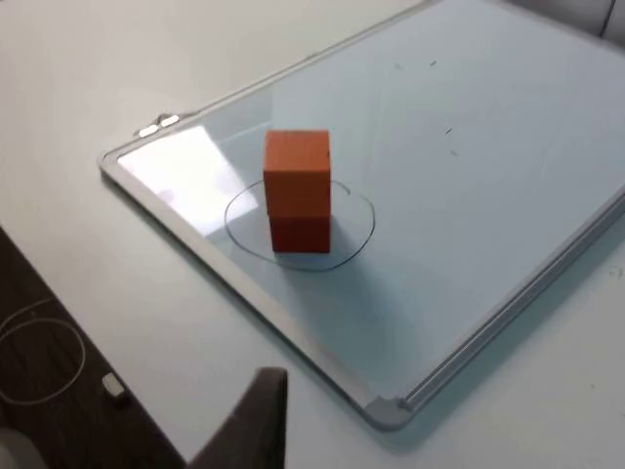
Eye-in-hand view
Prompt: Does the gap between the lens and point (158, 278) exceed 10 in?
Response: yep

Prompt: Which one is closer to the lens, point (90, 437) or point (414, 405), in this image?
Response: I'd say point (414, 405).

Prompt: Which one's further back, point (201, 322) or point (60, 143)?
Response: Point (60, 143), it's more distant.

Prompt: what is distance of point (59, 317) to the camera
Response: The depth is 55.5 in.

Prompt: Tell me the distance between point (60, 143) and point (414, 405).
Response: Around 17.7 in, point to point.

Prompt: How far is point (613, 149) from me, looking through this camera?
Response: About 24.0 in from the camera.

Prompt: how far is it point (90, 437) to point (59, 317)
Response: About 12.0 in.

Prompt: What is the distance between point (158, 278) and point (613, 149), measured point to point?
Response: About 18.3 in.

